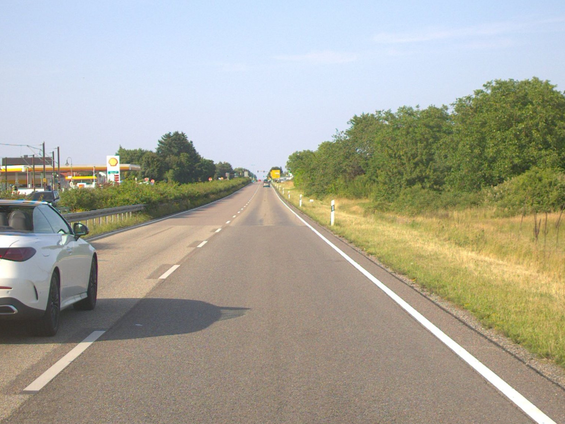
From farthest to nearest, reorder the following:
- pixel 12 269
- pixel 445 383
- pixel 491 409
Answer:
pixel 12 269 > pixel 445 383 > pixel 491 409

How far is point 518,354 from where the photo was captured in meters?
11.8

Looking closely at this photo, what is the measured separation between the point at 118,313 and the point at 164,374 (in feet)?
16.1

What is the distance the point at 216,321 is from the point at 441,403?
563cm

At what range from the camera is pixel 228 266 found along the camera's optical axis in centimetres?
2419

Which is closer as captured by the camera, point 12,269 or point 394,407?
point 394,407

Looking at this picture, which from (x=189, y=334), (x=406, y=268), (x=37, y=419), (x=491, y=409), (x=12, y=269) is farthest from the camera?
(x=406, y=268)

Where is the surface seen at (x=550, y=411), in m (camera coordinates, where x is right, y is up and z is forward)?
(1.84, -1.37, 8.74)

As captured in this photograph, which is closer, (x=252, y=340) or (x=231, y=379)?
(x=231, y=379)

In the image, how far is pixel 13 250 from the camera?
11.3 m

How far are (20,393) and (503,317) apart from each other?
7.27 m

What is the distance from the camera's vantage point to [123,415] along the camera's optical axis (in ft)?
27.6

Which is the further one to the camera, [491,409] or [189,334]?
[189,334]

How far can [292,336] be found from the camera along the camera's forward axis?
12946mm

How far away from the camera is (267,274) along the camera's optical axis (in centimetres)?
2181

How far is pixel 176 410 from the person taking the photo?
8.61 m

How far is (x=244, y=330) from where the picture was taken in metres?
13.5

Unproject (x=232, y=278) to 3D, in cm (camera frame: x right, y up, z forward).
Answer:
(-83, -109, 2081)

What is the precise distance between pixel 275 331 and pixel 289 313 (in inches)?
73.7

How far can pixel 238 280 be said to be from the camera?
66.6 feet

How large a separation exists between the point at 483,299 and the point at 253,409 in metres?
9.08

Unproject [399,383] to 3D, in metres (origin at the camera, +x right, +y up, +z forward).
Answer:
(0.92, -1.33, 9.97)

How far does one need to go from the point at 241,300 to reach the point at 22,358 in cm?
597
